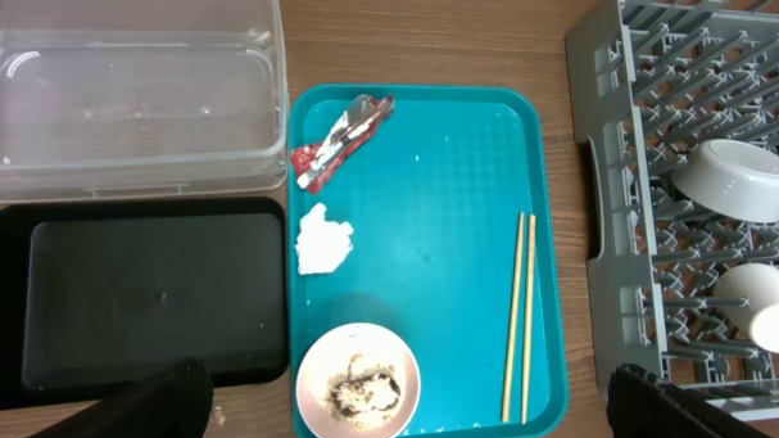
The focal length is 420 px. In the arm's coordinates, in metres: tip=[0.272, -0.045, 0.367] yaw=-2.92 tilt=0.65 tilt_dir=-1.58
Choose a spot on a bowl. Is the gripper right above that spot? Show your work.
Bowl: at (354, 339)
Where the gripper would land: (351, 323)
Error right in the image ≈ 0.004 m
Error up in the image ≈ -0.017 m
Image right, in the arm's axes = (cos(yaw), sin(yaw)) = (cos(-2.92), sin(-2.92)) = (-0.976, -0.220)
Image up, in the arm's axes = (-sin(yaw), cos(yaw)) = (0.220, -0.976)
Move = error right × image right + error up × image up = 0.004 × (-0.976, -0.220) + (-0.017) × (0.220, -0.976) = (-0.008, 0.016) m
Goal = tip + move = (0.272, -0.045) + (-0.008, 0.016) = (0.264, -0.029) m
Length of the move = √((-0.008)² + 0.016²) = 0.018 m
Lined up (within 0.02 m)? 0.018 < 0.02, so yes
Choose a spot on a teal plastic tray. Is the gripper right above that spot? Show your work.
Teal plastic tray: at (434, 186)
Where the gripper would land: (351, 323)
Error right in the image ≈ 0.094 m
Error up in the image ≈ 0.158 m
Image right, in the arm's axes = (cos(yaw), sin(yaw)) = (cos(-2.92), sin(-2.92)) = (-0.976, -0.220)
Image up, in the arm's axes = (-sin(yaw), cos(yaw)) = (0.220, -0.976)
Move = error right × image right + error up × image up = 0.094 × (-0.976, -0.220) + 0.158 × (0.220, -0.976) = (-0.057, -0.175) m
Goal = tip + move = (0.272, -0.045) + (-0.057, -0.175) = (0.215, -0.220) m
Length of the move = √((-0.057)² + (-0.175)²) = 0.184 m
Lined up (within 0.02 m)? 0.184 ≥ 0.02, so no
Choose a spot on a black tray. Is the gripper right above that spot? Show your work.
Black tray: at (144, 281)
Where the gripper would land: (351, 323)
Error right in the image ≈ -0.215 m
Error up in the image ≈ 0.039 m
Image right, in the arm's axes = (cos(yaw), sin(yaw)) = (cos(-2.92), sin(-2.92)) = (-0.976, -0.220)
Image up, in the arm's axes = (-sin(yaw), cos(yaw)) = (0.220, -0.976)
Move = error right × image right + error up × image up = -0.215 × (-0.976, -0.220) + 0.039 × (0.220, -0.976) = (0.218, 0.009) m
Goal = tip + move = (0.272, -0.045) + (0.218, 0.009) = (0.490, -0.036) m
Length of the move = √(0.218² + 0.009²) = 0.218 m
Lined up (within 0.02 m)? 0.218 ≥ 0.02, so no
